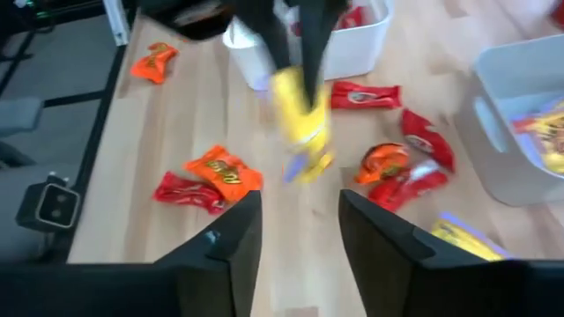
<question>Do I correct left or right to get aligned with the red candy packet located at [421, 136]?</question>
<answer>right</answer>
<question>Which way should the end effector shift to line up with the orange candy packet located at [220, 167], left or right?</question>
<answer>left</answer>
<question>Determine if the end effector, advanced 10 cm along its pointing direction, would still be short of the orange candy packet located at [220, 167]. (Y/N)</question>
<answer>Y</answer>
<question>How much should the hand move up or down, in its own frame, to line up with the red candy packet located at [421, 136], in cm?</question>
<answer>3.1 cm down</answer>
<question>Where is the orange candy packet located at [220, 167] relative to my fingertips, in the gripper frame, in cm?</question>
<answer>7.8 cm to the left, 6.9 cm down, 20.2 cm forward</answer>
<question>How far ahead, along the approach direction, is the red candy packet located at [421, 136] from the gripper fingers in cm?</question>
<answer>around 19.7 cm</answer>
